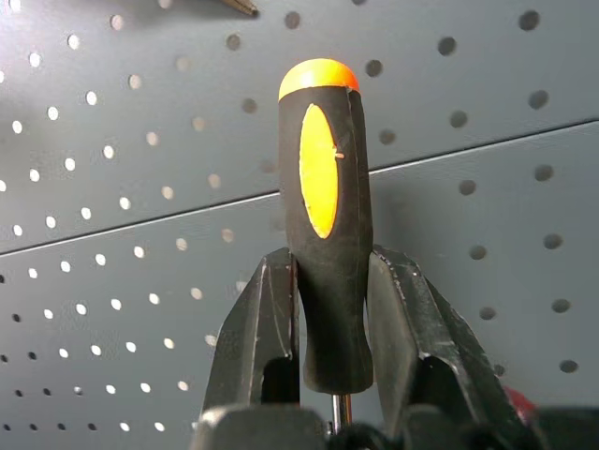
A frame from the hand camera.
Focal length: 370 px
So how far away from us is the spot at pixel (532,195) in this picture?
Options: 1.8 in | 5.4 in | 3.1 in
5.4 in
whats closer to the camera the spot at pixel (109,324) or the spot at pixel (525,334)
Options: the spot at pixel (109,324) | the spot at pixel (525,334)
the spot at pixel (525,334)
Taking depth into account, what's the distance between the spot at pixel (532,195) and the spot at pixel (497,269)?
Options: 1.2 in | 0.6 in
1.2 in
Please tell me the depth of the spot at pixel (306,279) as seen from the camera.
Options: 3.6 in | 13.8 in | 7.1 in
3.6 in
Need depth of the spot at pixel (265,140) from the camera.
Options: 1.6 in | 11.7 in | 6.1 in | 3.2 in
6.1 in
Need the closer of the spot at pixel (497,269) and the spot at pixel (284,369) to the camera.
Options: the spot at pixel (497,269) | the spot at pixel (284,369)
the spot at pixel (284,369)
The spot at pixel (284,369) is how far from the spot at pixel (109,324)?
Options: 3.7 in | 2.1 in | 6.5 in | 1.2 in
6.5 in
